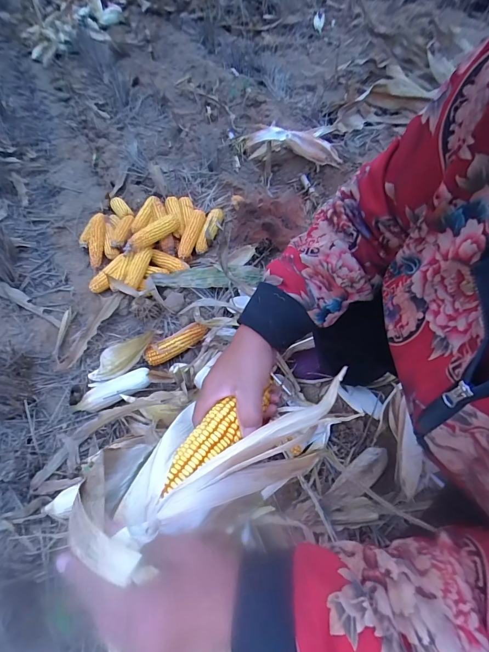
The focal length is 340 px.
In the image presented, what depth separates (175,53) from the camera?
1.931 meters

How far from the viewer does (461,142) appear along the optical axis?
0.784ft

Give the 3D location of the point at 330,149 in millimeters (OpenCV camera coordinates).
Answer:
(293, -602, 1146)

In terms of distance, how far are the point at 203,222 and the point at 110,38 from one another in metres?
1.987

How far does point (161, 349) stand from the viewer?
2.877 ft

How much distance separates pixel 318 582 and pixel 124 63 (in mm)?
2578

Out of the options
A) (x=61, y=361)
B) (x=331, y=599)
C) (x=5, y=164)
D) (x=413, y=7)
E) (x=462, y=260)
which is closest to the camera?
(x=331, y=599)

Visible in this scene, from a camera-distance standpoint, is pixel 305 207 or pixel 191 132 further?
pixel 191 132

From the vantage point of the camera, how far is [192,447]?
0.308 meters

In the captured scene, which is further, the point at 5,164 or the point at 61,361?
the point at 5,164

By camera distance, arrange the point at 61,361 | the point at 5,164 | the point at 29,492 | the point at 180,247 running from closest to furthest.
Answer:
the point at 29,492 < the point at 61,361 < the point at 180,247 < the point at 5,164

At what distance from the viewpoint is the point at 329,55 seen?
1.806 metres

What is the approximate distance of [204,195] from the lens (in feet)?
4.087

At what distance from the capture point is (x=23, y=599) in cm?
59.7

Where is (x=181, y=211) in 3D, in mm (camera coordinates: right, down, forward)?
(-217, -392, 1150)

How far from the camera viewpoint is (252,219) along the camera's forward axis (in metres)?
1.028

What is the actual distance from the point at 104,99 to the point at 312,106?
1166 mm

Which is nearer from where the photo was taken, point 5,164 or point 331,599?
point 331,599

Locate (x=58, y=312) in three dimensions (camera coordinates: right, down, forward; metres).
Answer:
(-0.570, -0.041, 1.031)

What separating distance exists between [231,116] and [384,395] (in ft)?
4.460

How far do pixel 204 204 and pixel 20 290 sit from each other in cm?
66.7

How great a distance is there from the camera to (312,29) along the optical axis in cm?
196.1

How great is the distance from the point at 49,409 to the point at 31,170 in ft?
3.905
